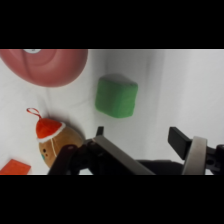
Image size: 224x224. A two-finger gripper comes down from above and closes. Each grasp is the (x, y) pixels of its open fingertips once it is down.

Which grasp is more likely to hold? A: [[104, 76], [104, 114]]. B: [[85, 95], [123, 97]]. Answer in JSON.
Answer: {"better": "A", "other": "finger_hits_object"}

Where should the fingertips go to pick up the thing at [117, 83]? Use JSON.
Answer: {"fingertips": [[104, 114], [112, 77]]}

